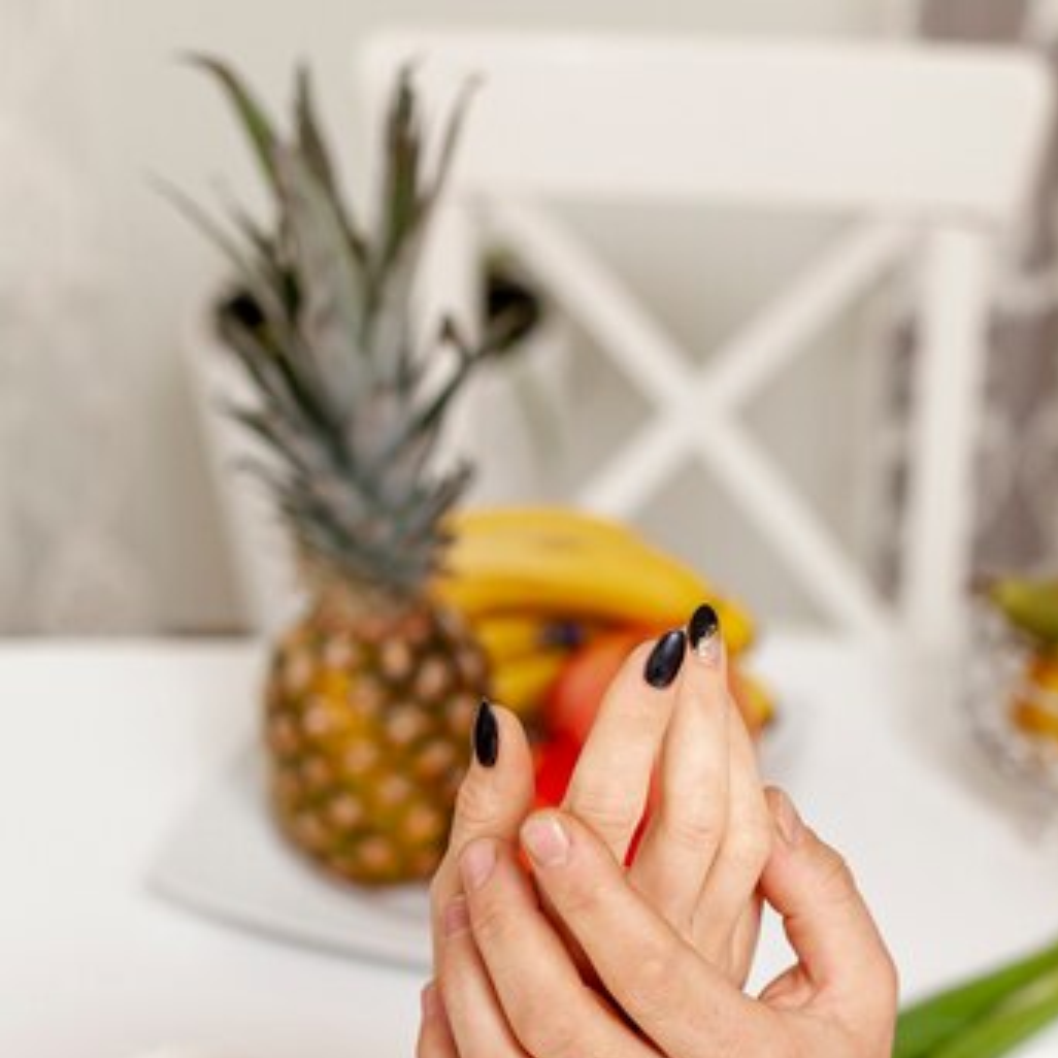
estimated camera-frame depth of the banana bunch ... 1.47 m
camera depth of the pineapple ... 1.32 m
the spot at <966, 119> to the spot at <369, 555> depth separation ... 0.34 m
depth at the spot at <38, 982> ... 1.35 m
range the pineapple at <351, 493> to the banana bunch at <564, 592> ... 0.17 m
